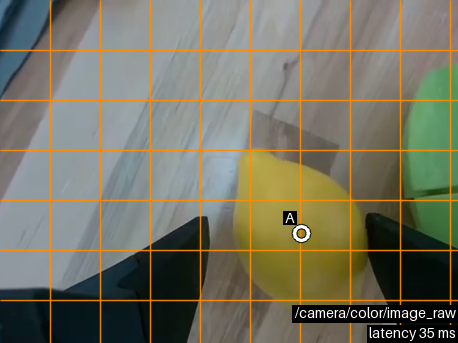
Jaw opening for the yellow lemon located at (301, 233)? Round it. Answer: About 2 inches.
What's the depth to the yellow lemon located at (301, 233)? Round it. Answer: Depth: 4 inches.
